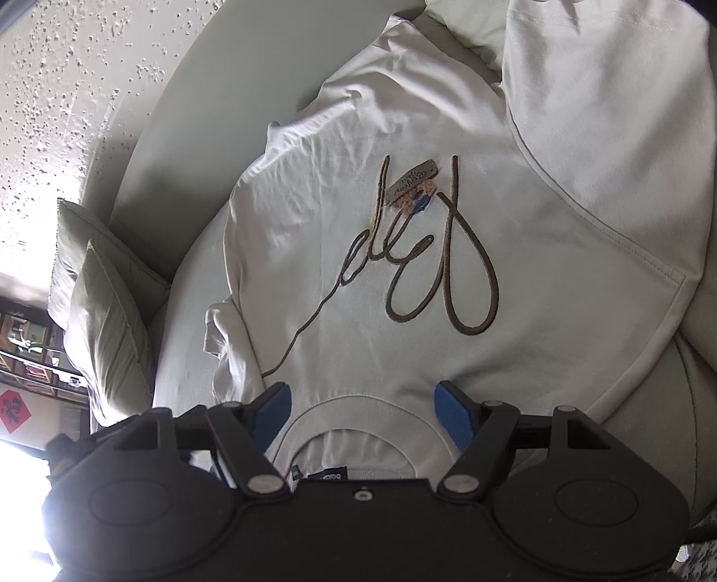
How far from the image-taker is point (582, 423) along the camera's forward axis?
72mm

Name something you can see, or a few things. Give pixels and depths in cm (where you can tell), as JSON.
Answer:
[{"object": "textured wall", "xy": [58, 90]}, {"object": "grey throw pillow", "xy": [103, 304], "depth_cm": 60.2}, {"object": "white t-shirt", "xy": [403, 250], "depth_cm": 19.7}]

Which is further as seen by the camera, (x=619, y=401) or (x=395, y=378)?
(x=395, y=378)

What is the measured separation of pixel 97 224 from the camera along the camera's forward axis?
25.03 inches

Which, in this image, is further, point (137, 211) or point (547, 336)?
point (137, 211)

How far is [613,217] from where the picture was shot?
4.47 inches

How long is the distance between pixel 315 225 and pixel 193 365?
292 millimetres

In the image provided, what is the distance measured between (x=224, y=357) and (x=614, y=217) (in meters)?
0.350

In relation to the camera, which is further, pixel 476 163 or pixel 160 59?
pixel 160 59

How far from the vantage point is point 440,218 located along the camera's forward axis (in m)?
0.185

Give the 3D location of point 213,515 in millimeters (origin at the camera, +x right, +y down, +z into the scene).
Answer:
(-26, 35, 45)

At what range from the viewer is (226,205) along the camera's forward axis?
549mm

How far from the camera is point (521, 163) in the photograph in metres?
0.157

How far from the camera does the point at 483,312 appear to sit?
0.475 ft

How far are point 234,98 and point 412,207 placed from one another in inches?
17.40

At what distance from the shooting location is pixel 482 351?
138 millimetres

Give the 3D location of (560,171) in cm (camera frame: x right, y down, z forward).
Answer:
(9.7, -6.9, 13.7)

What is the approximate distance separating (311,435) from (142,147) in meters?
0.684
